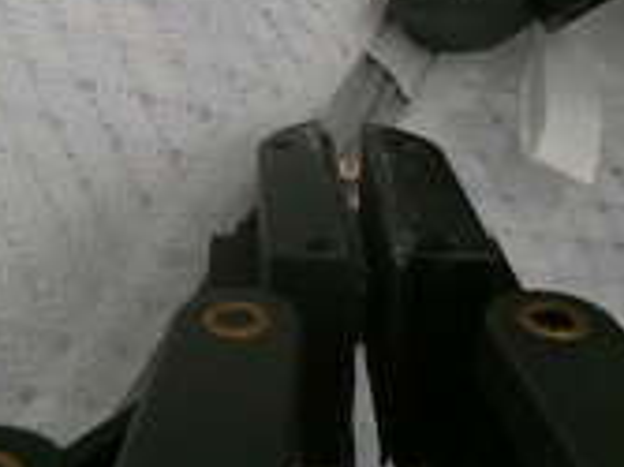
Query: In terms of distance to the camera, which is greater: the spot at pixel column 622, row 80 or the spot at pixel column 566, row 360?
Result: the spot at pixel column 622, row 80
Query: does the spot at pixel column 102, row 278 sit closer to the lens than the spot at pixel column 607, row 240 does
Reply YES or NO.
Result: YES
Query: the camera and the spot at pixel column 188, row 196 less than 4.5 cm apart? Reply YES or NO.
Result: NO
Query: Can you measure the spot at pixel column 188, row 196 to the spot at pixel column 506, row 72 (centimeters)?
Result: 7 cm
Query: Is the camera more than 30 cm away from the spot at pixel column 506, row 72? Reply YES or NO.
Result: NO
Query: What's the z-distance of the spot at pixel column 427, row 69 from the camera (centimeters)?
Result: 13 cm
